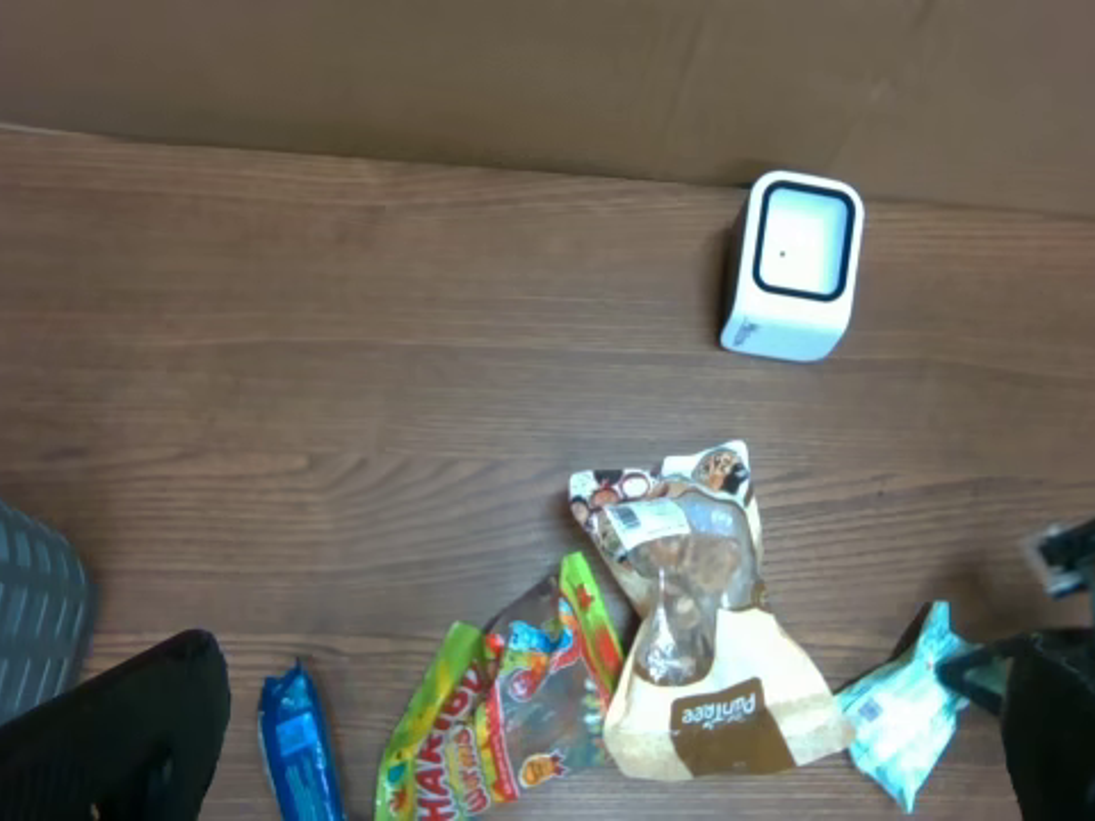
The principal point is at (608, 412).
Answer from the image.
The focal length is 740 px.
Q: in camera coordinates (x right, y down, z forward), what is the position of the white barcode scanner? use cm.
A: (14.1, -14.0, 55.1)
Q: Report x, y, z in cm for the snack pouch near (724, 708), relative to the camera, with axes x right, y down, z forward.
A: (7.3, 19.0, 47.5)
